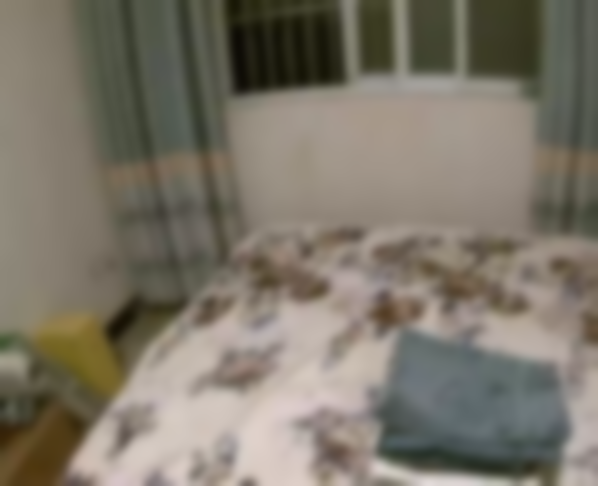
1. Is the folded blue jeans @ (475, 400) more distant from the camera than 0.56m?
yes
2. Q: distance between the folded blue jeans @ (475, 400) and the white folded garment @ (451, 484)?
About 0.15m apart.
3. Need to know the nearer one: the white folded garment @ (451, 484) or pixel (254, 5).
The white folded garment @ (451, 484), it seems.
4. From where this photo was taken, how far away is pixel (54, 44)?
Depth: 1.78m.
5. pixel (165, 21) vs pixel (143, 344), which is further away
That's pixel (143, 344).
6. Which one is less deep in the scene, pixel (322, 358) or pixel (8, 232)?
Pixel (322, 358), by the look of it.
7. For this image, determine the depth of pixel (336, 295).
That's 1.41m.
